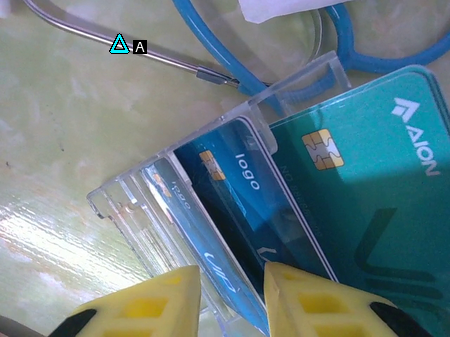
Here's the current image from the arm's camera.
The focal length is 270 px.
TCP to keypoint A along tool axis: 9.2 centimetres
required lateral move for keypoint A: left
